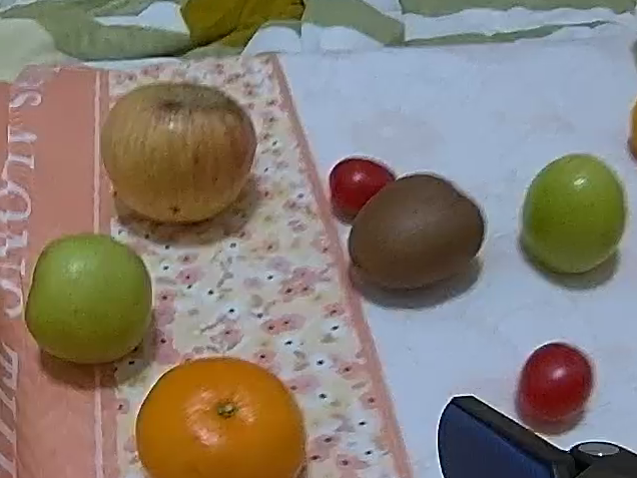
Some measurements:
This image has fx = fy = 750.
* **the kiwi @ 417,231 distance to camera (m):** 0.311
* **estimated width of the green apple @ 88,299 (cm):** 4.9
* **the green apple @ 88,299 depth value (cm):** 28.1
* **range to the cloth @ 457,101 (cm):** 43.6
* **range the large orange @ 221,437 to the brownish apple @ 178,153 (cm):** 13.5
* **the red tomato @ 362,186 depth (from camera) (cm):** 35.2
